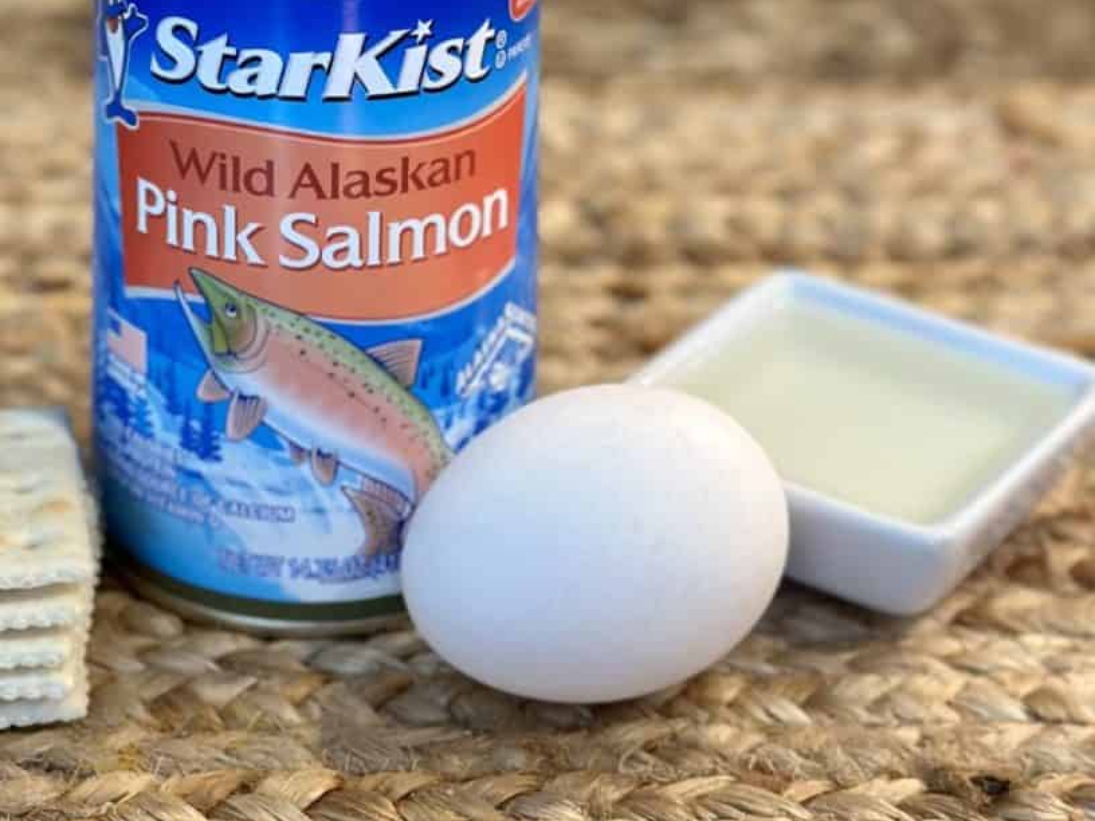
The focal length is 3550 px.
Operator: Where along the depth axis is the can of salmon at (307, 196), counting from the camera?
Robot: approximately 56.3 cm
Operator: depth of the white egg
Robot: approximately 54.5 cm
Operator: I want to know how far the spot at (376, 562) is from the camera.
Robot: approximately 58.9 cm
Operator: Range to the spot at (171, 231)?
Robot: approximately 57.3 cm
